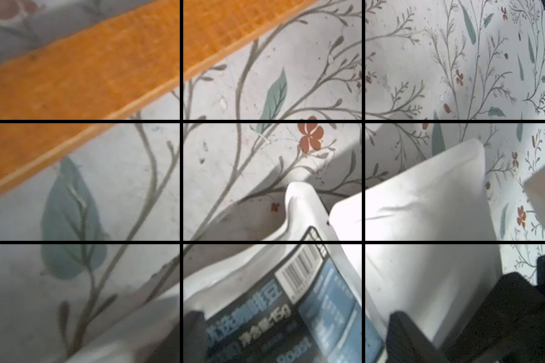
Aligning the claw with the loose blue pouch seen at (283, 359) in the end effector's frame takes 0 centimeters to the left and 2 centimeters down.
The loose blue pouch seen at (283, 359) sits 11 centimeters from the camera.
